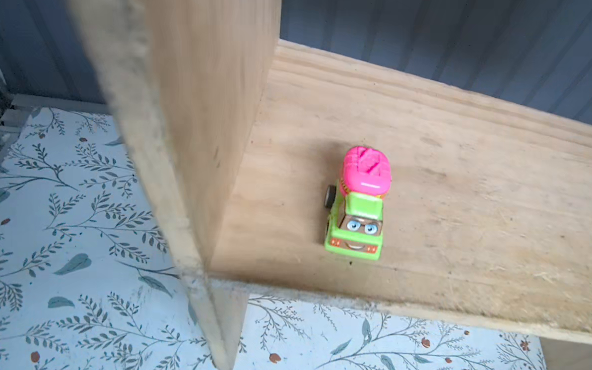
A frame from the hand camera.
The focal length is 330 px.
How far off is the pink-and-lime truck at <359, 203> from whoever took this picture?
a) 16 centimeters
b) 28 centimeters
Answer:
a
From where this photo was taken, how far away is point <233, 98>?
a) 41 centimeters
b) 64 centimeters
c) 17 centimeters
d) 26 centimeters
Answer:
c
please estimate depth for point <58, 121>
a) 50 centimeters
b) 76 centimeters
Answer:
a
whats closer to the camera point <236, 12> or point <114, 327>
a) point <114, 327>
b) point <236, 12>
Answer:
b
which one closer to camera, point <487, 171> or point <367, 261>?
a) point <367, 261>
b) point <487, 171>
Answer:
a
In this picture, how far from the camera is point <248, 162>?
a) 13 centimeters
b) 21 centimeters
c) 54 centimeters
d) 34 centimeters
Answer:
b
